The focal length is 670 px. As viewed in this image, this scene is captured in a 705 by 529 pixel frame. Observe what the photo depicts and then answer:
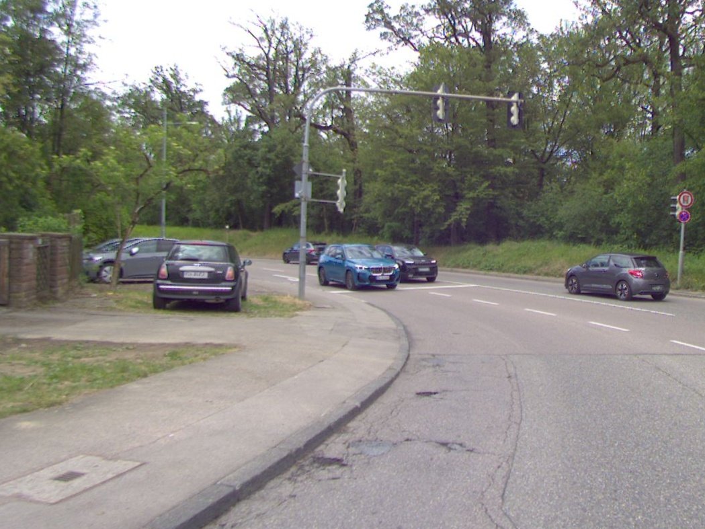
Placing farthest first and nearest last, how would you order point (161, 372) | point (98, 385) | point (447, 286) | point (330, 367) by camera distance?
point (447, 286), point (330, 367), point (161, 372), point (98, 385)

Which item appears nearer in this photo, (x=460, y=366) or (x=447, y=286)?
(x=460, y=366)

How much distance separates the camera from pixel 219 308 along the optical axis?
14363mm

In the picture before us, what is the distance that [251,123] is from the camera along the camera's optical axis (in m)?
66.3

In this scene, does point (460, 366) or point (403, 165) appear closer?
point (460, 366)

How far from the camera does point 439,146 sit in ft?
138

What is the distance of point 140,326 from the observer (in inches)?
426

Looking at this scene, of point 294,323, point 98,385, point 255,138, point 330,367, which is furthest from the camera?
point 255,138

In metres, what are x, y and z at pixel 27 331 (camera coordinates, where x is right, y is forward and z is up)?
(-4.33, 9.82, -0.88)

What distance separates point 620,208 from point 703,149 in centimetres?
992

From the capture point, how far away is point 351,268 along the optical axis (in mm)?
24118

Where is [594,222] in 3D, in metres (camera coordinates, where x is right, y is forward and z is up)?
(13.60, 36.00, 2.30)

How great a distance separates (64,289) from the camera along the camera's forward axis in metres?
14.3

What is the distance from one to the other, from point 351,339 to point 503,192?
108 ft

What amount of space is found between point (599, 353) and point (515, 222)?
33500 mm

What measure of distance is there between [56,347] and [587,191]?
102 ft

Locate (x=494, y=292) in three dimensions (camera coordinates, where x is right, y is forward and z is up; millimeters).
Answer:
(4671, 21568, -900)

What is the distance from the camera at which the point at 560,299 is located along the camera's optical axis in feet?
63.0

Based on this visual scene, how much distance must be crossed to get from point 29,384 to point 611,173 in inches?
1353

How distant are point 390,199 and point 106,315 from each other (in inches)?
1276

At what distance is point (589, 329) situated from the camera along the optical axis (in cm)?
1256

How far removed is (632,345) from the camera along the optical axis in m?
10.4
